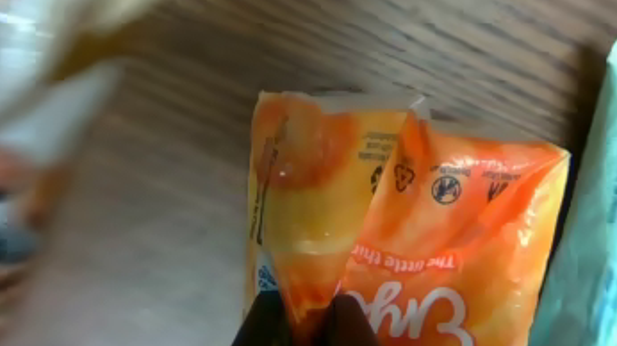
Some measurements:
Can you see whether the surface at (x=591, y=263) or the orange packet near (x=411, y=239) is farther from the camera?
surface at (x=591, y=263)

Find the distance between the orange packet near (x=411, y=239) and the surface at (x=448, y=295). Use millimetres. Just the number.
12

Compute the norm of the vector from the surface at (x=38, y=329) to the surface at (x=391, y=11). Use millimetres. Just the number.
116

Camera-to-surface at (x=54, y=115) range? Use millimetres. Just the number.
125

Which one is less deep in the scene, the surface at (x=448, y=295) or the surface at (x=245, y=49)?
surface at (x=448, y=295)

how far away is the surface at (x=391, y=11) from the camera in this shot
Use millimetres. Just the number.
131

I want to know how far the surface at (x=38, y=329) is from the camera. Use millimetres. Just the number.
148

the depth at the surface at (x=29, y=327)? Use millimetres. Just the number.
148

